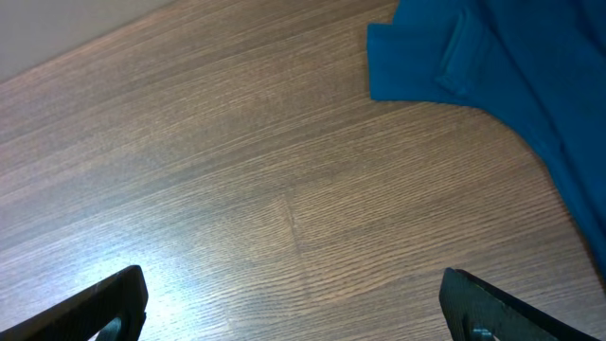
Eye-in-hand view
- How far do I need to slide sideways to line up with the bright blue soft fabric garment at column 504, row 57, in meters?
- Right by 0.180 meters
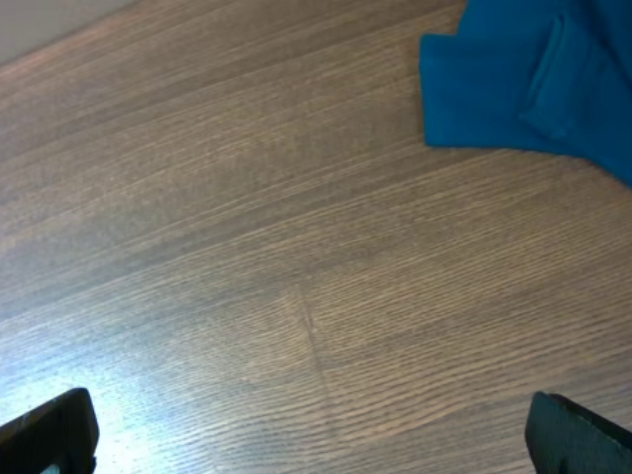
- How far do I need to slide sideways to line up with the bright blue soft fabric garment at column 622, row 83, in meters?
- Right by 0.181 meters
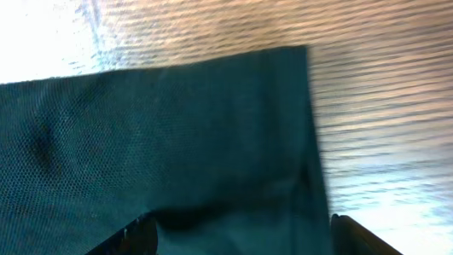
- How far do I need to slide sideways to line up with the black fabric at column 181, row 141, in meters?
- Left by 0.027 meters
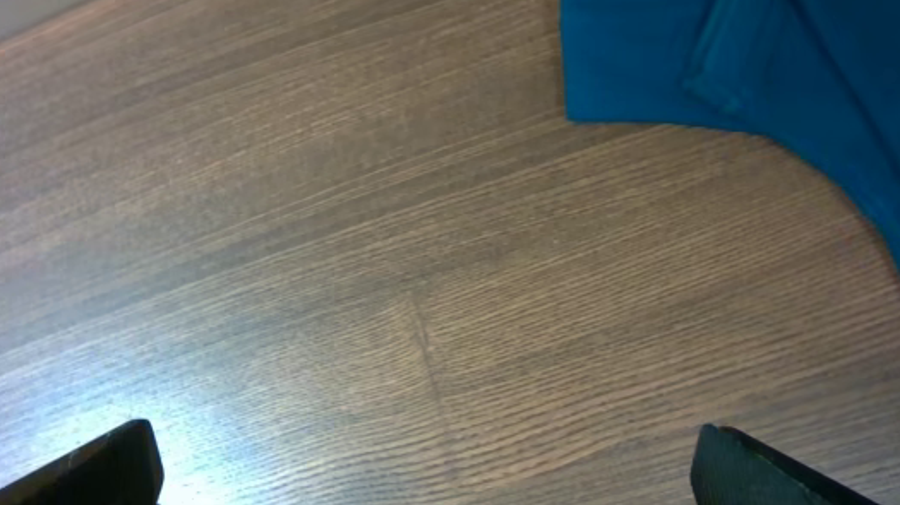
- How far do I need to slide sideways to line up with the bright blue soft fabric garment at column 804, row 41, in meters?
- Right by 0.178 meters
